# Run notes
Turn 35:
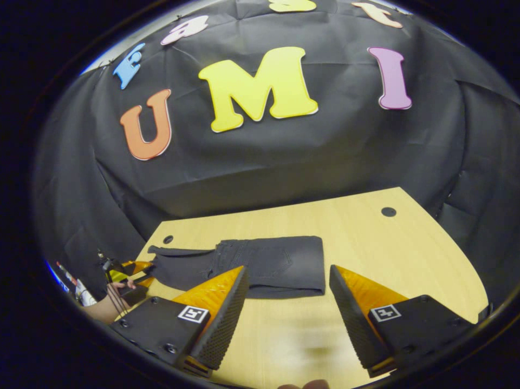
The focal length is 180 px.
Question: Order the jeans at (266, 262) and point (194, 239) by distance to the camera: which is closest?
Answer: That would be the jeans at (266, 262).

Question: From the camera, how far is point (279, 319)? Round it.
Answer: Roughly 28 centimetres from the viewpoint.

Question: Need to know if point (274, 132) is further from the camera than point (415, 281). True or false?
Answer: True.

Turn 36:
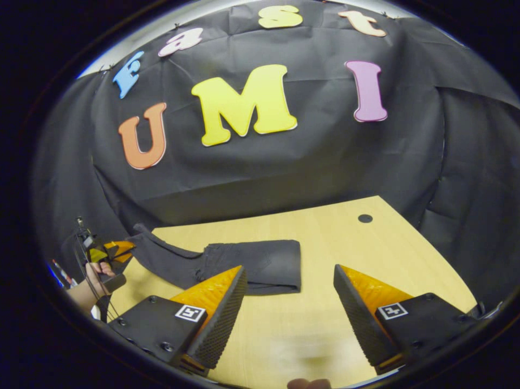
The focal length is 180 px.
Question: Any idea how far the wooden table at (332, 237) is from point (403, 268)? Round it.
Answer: Around 25 centimetres, point to point.

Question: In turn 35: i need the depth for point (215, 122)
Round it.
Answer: Looks like 53 centimetres.

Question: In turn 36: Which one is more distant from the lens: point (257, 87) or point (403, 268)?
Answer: Point (257, 87) is further away.

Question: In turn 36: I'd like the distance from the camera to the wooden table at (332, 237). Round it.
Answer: About 49 centimetres.

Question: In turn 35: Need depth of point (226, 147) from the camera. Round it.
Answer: It's 57 centimetres away.

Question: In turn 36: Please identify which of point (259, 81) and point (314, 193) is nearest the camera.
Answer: I'd say point (259, 81).

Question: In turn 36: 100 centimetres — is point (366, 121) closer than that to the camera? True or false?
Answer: True.

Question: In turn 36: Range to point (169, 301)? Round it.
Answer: Close to 7 centimetres.

